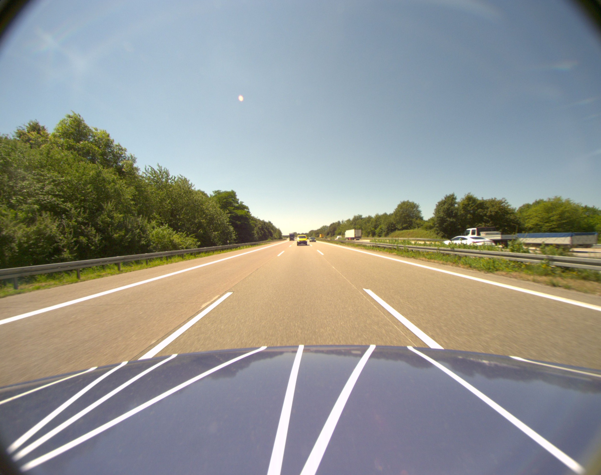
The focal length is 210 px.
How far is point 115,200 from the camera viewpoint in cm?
1973

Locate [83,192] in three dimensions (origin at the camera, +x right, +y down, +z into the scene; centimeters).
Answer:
(-1797, -391, 1735)

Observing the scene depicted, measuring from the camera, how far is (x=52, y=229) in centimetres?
1206

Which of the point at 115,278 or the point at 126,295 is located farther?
the point at 115,278

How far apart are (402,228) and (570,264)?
235 feet

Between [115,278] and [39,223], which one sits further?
[39,223]

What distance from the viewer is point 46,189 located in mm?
13640

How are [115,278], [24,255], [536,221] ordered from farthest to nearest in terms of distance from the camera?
[536,221], [24,255], [115,278]

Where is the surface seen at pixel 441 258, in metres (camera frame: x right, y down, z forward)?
(7.55, 1.01, 11.41)

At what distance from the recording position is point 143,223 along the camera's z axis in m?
19.7

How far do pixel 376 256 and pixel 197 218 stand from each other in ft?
80.6

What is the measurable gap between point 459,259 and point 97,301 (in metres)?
14.9

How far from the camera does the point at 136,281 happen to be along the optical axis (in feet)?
28.8

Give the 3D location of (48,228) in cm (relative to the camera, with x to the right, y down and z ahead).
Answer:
(-1336, -58, 1112)

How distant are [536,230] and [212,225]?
6773 cm

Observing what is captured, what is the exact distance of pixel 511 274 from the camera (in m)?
7.61

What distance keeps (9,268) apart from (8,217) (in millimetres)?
2847

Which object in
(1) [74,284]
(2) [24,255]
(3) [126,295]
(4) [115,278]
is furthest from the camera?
(2) [24,255]

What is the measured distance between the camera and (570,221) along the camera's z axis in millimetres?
45635

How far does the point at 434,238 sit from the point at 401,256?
48321 millimetres

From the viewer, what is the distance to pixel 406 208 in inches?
2786

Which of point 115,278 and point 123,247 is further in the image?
point 123,247

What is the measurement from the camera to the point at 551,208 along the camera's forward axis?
4491 cm
